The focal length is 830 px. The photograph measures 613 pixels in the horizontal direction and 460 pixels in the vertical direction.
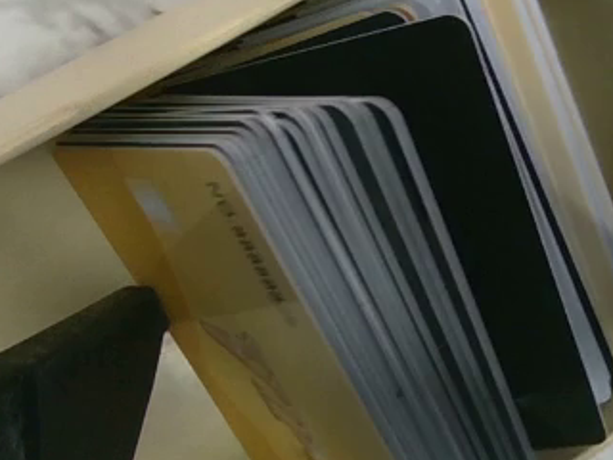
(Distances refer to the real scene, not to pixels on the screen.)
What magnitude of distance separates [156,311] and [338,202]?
2.15 inches

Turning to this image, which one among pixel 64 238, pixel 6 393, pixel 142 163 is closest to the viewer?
pixel 6 393

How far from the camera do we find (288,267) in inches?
4.44

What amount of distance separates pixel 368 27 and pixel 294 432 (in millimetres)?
74

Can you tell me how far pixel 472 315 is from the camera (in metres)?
0.12

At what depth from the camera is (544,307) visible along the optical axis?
0.12 m

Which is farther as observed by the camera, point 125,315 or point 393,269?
point 125,315

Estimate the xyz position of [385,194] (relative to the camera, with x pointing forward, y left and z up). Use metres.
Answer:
(0.111, -0.011, 0.005)

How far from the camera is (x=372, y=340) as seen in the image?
118 millimetres

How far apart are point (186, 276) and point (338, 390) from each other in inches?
1.33

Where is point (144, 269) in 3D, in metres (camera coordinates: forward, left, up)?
(0.156, 0.028, -0.007)

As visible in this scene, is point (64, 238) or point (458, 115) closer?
point (458, 115)

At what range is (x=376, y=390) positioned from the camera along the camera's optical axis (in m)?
0.12

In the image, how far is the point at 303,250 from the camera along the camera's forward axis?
11.2 centimetres

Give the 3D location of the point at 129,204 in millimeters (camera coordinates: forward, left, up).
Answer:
(141, 28, 4)

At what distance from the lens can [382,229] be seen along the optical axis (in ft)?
0.37

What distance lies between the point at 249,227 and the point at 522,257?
3.9cm

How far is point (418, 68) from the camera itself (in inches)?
4.28

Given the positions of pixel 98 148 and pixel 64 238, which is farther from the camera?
pixel 64 238

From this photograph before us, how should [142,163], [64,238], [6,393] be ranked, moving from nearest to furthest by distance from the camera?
[6,393]
[142,163]
[64,238]

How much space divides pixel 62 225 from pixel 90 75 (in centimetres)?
4.4

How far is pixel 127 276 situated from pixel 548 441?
0.08 m

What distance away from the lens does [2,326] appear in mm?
162
